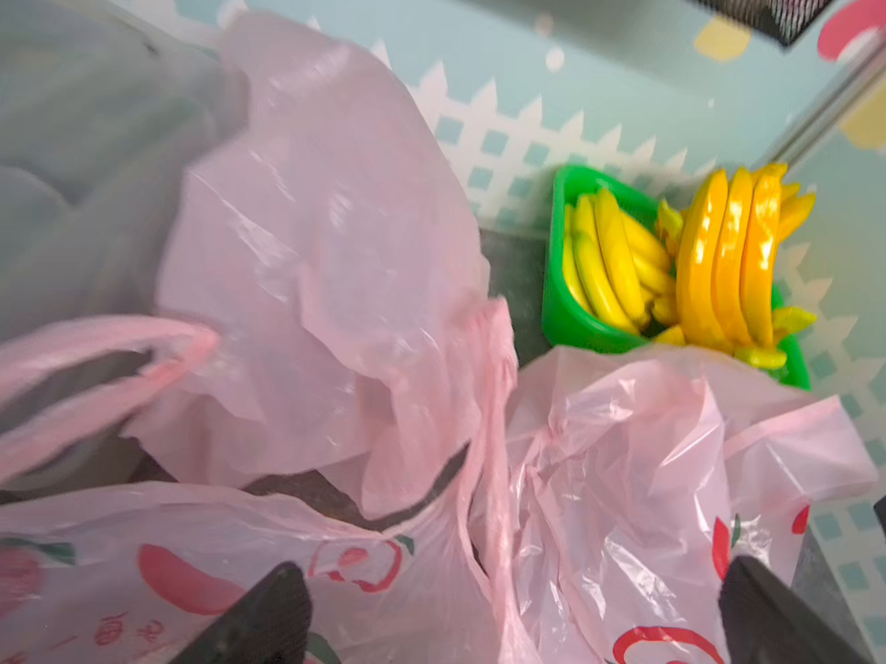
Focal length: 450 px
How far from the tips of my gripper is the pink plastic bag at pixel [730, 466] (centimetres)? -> About 25.6cm straight-line.
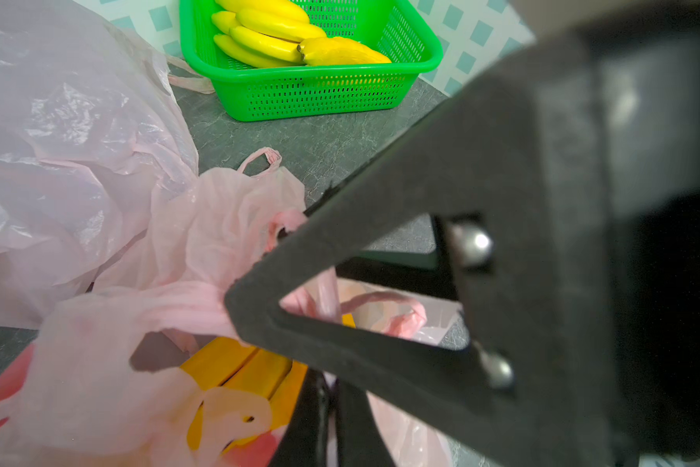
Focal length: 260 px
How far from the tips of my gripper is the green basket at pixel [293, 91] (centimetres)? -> About 36.5cm straight-line.
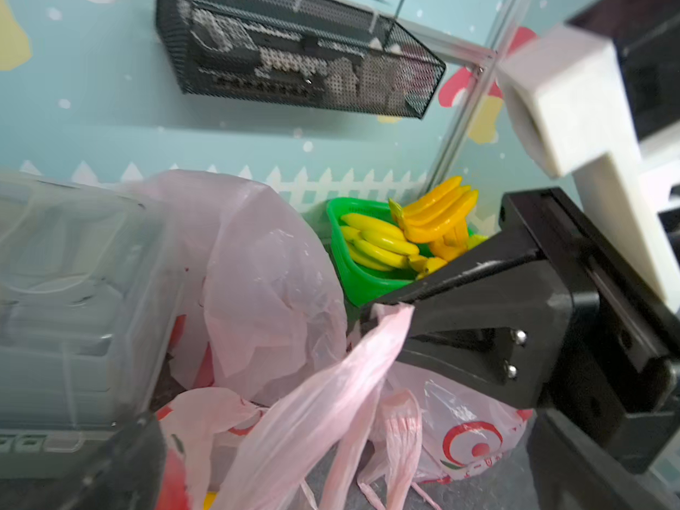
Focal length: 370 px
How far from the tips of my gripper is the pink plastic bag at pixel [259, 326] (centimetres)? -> About 30.2cm straight-line.
